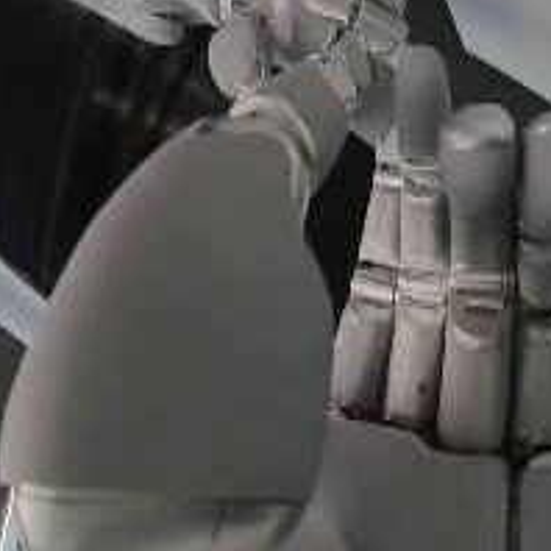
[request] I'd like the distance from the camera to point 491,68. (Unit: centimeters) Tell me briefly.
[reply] Its depth is about 35.8 cm.
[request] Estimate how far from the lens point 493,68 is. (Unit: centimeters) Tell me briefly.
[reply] It's roughly 35.2 cm from the lens.
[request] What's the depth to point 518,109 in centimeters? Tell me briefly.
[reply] 35.4 cm.
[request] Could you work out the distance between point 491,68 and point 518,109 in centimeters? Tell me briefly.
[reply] Looks like 5.1 cm.
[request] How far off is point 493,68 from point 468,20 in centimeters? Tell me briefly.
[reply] About 5.4 cm apart.
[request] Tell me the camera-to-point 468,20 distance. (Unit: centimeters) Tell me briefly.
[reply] The camera is 33.4 cm from point 468,20.
